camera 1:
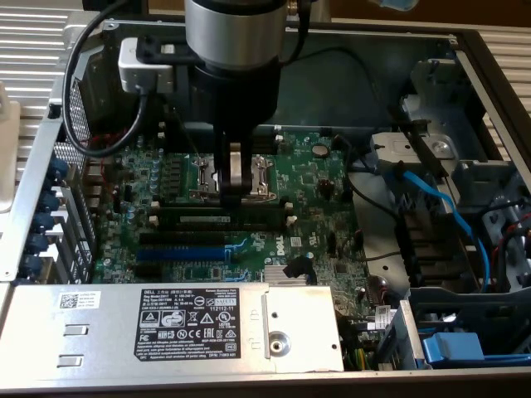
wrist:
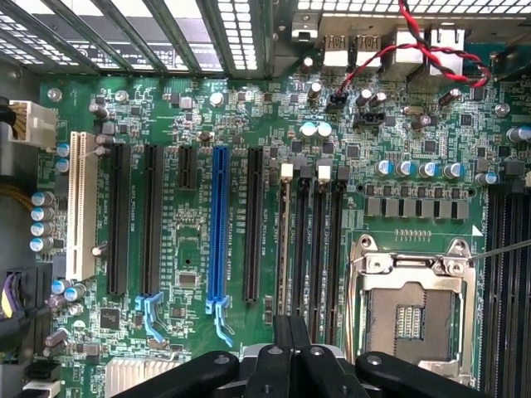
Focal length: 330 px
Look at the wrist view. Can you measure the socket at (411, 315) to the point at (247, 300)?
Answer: Around 98 millimetres.
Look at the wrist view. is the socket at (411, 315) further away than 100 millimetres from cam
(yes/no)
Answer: Yes.
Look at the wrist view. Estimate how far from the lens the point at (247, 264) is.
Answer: Around 197 millimetres.
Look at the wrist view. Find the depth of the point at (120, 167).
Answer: Around 194 millimetres.
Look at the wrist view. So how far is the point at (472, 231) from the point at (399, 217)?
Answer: Around 45 millimetres.
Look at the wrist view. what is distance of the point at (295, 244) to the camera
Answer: Around 196 millimetres.
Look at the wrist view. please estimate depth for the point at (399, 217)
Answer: Around 196 millimetres.
